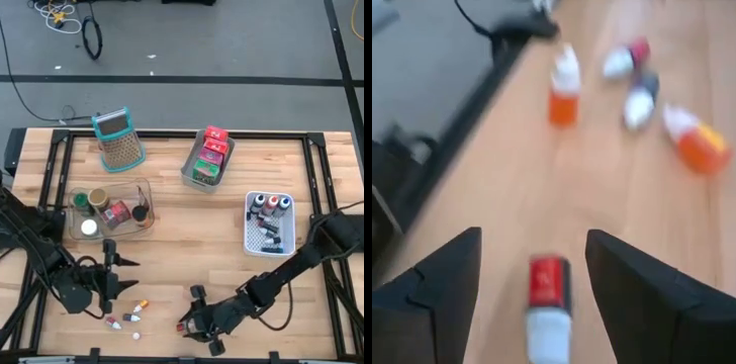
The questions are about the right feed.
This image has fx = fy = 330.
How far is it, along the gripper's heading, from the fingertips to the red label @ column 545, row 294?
1.0 centimetres
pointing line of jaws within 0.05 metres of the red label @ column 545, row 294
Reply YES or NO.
YES
